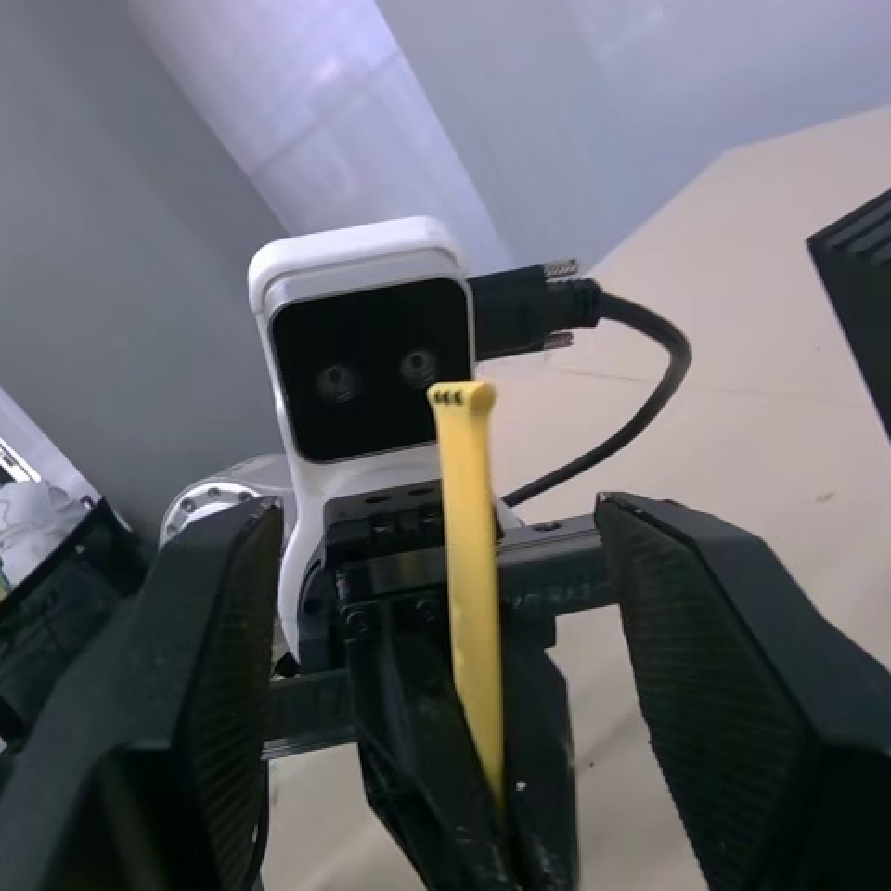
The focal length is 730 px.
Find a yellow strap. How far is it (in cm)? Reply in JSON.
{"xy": [463, 407], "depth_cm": 10.5}
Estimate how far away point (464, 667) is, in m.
0.107
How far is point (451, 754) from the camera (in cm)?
10.3
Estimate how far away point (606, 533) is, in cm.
9.7
